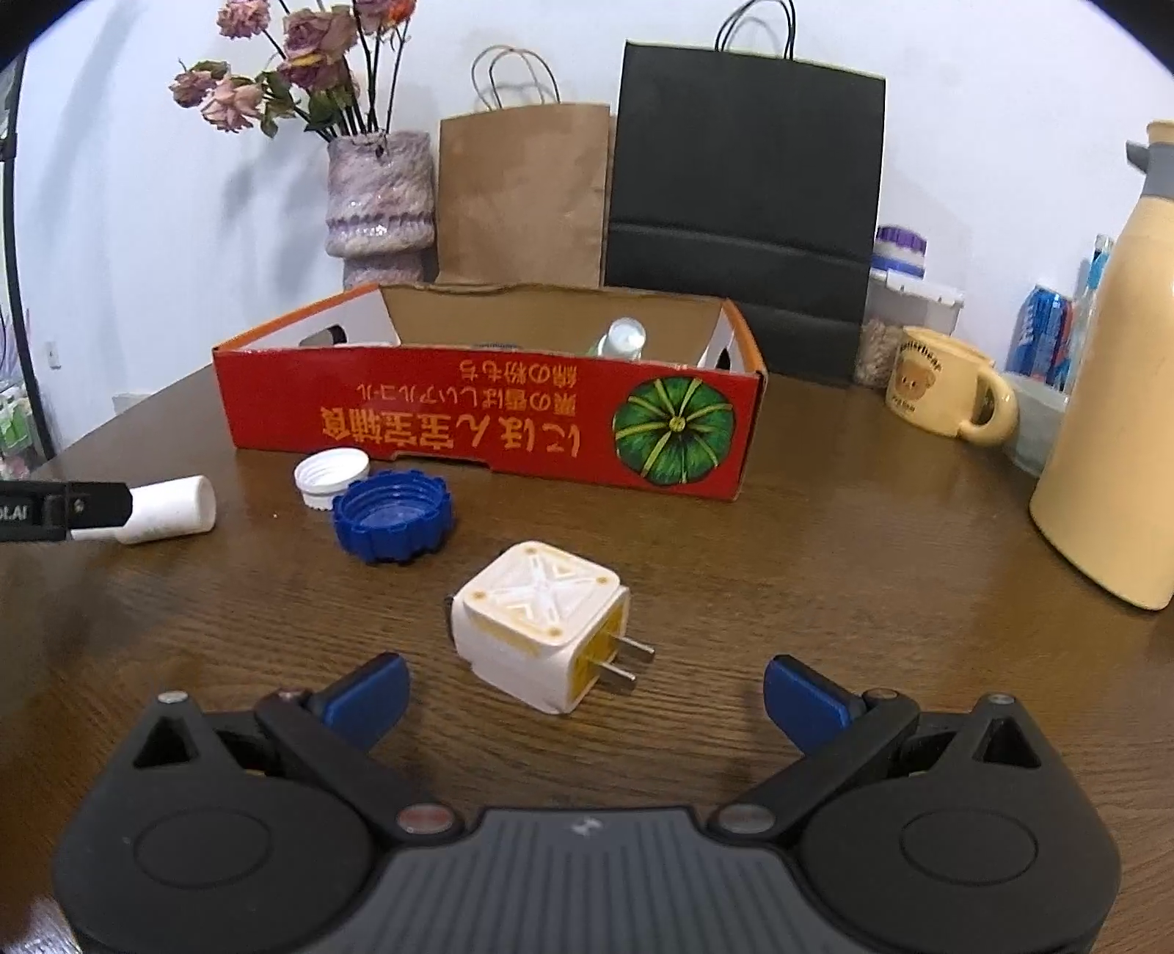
Is the yellow bear mug to the left or right of the white plug in the image?
Right.
As the camera sees it, how much left or right, up or down, and forward or back does the red cardboard box at 462,372 need to travel to get to the white plug at 540,624? Report lengths in meters.
0.048 metres to the right, then 0.103 metres down, then 0.103 metres back.
In the image, should the yellow bear mug move up or down to reach the white plug?
Down.
